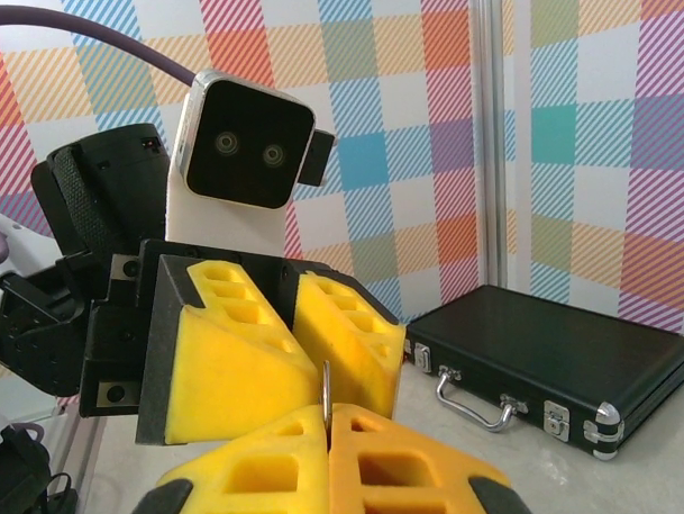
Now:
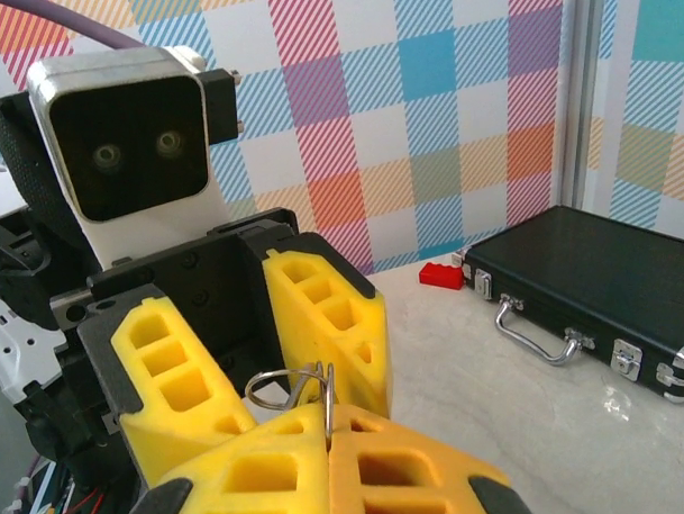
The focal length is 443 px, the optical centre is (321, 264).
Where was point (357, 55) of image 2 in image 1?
hidden
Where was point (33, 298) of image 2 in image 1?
moved
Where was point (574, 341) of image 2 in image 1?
[509, 406]
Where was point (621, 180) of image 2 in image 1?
[536, 262]
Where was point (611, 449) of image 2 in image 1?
[553, 510]
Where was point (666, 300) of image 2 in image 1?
[584, 363]
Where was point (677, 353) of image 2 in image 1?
[598, 410]
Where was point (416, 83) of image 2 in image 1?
[353, 176]
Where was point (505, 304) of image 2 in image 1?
[444, 375]
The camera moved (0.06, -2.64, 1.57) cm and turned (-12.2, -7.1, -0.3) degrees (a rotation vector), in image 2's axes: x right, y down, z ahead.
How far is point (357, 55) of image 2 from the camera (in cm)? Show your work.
In image 1: hidden, so can't triangulate
Depth by eye ≈ 64.0 cm
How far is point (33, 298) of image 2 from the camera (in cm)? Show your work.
In image 1: it moved, so can't triangulate
Depth by eye ≈ 24.6 cm
